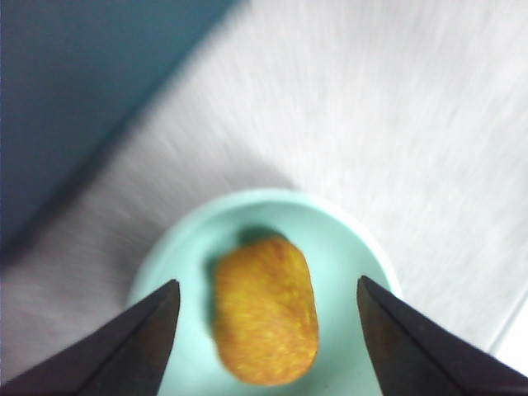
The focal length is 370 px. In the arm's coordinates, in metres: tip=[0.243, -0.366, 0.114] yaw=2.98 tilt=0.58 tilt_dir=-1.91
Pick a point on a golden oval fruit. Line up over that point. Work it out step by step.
Golden oval fruit: pixel (266, 321)
Spot straight below the gripper: (259, 286)
Gap right in the picture ≈ 0.004 m
Gap up in the picture ≈ -0.016 m
Picture right, in the arm's axes = (cos(yaw), sin(yaw)) = (cos(2.98), sin(2.98)) = (-0.987, 0.161)
Picture up, in the arm's axes = (-sin(yaw), cos(yaw)) = (-0.161, -0.987)
Move = gap right × picture right + gap up × picture up = 0.004 × (-0.987, 0.161) + (-0.016) × (-0.161, -0.987) = (-0.001, 0.016) m
Goal = tip + move = (0.243, -0.366) + (-0.001, 0.016) = (0.242, -0.350) m
Distance to move = √((-0.001)² + 0.016²) = 0.016 m
Lined up before moving (within 0.02 m)? 0.016 < 0.02, so yes
